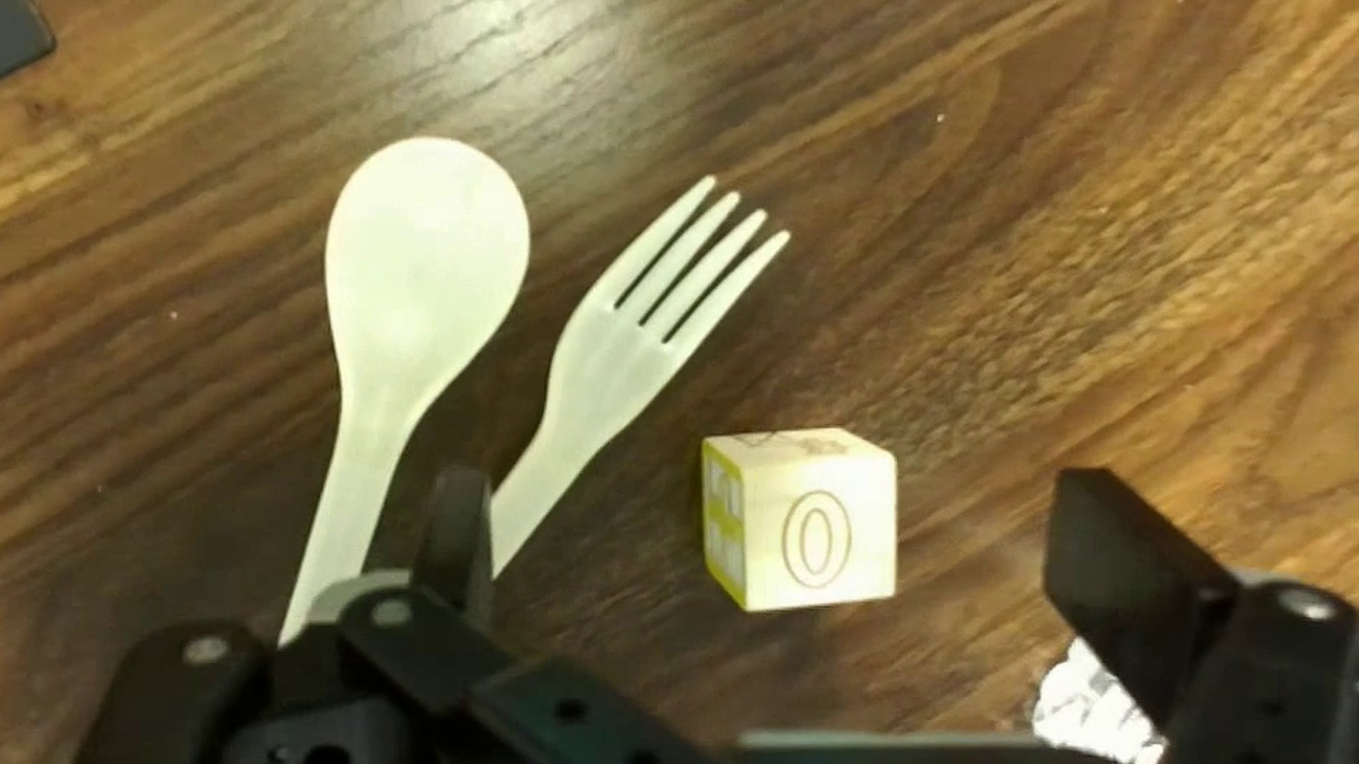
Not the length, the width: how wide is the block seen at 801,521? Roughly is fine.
It measures about 0.04 meters.
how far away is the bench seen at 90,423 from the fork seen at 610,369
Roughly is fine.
roughly 0.10 meters
